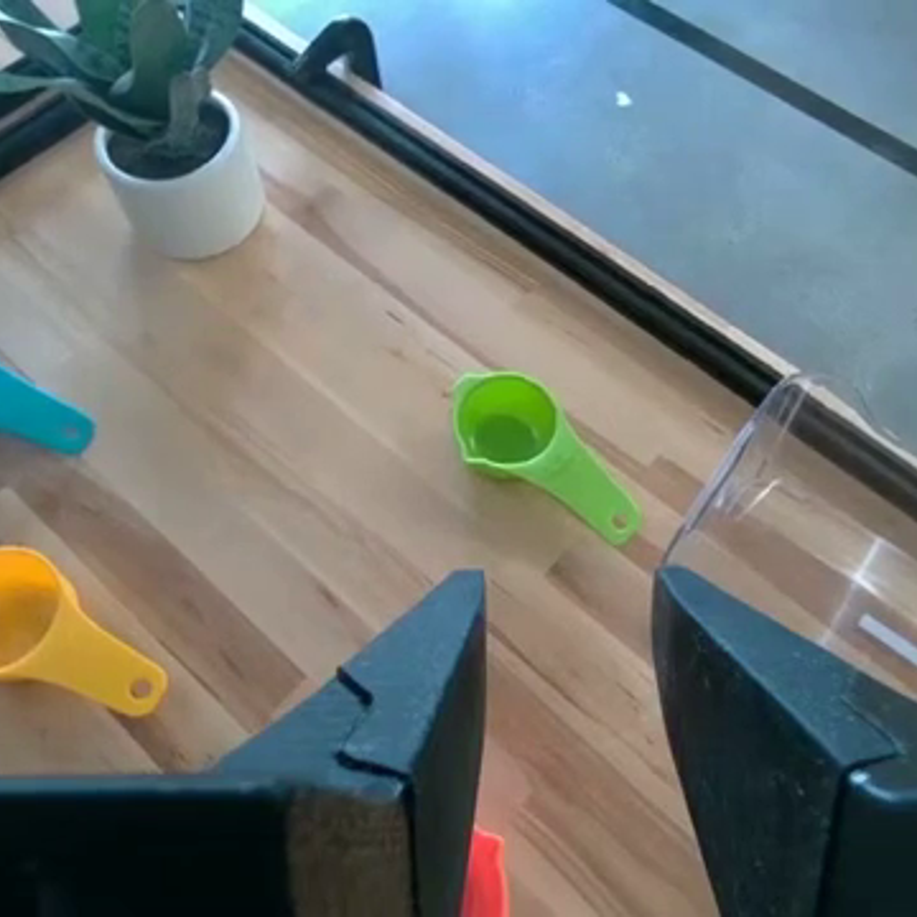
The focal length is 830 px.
(1) After the yellow cup at (52, 648) and the green cup at (515, 434) trade places, the green cup at (515, 434) ends up on which side of where it started in the image, right or left?
Solution: left
(2) In a horizontally mirrored copy of this shot, the green cup at (515, 434) sits on which side of the yellow cup at (52, 648), right or left?
Solution: left
(3) With y pointing up, when moving the mouse from the green cup at (515, 434) to the yellow cup at (52, 648), is the vertical offset positive or negative?
Solution: negative
